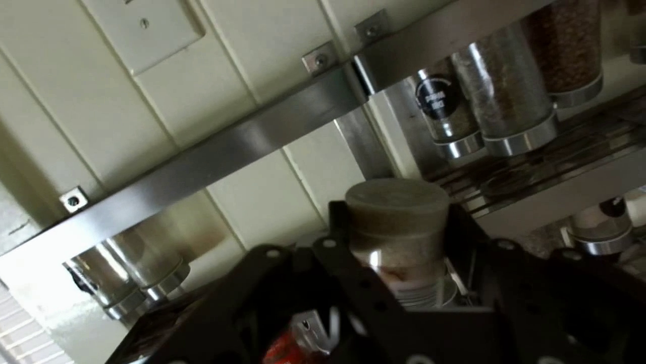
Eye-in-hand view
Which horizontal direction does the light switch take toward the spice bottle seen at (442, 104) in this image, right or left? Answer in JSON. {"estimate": "right"}
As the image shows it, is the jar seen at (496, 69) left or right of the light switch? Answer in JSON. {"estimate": "right"}
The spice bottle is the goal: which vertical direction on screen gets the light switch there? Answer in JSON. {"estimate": "down"}
